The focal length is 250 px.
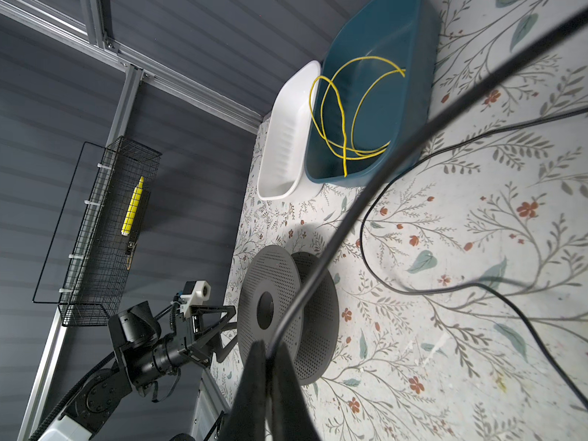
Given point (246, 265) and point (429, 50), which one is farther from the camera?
point (246, 265)

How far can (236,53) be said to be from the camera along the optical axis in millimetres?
576

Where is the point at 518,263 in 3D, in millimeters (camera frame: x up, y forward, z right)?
(-33, 223, 183)

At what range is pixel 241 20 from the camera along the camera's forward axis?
1.604 feet

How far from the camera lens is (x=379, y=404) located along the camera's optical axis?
0.288 metres

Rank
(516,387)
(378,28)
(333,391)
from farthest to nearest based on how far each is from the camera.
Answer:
(378,28)
(333,391)
(516,387)

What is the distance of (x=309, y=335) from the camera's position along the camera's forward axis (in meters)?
0.396

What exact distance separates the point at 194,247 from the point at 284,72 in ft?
1.697

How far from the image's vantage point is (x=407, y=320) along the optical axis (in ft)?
0.932

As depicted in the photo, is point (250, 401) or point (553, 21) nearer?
point (250, 401)

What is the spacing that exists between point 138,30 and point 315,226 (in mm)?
598

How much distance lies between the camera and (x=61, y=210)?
53.6 centimetres

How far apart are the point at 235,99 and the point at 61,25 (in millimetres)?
441

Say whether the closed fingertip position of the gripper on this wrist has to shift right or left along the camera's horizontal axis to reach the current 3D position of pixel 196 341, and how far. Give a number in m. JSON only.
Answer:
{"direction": "left", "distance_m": 0.145}

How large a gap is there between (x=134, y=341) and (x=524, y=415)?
480 mm

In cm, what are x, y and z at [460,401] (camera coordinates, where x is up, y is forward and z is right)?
(-14.7, 23.3, 14.3)

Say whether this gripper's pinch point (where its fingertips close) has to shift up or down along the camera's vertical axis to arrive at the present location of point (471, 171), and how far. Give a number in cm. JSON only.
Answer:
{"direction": "up", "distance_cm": 9.5}

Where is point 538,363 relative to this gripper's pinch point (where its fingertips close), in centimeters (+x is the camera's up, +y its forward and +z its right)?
(-5.0, 10.9, 18.9)

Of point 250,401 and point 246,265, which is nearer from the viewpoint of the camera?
point 250,401

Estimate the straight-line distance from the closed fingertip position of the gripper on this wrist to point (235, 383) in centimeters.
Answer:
56.0

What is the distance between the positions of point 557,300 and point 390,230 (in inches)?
5.85

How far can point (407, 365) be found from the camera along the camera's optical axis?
27.4cm

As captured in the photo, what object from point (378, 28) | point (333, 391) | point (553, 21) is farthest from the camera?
point (378, 28)

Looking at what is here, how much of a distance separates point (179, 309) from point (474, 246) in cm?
42.8

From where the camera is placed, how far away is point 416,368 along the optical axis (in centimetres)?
26.7

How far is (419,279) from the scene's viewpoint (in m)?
0.284

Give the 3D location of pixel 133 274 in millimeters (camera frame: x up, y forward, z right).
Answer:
(-136, 628, -433)
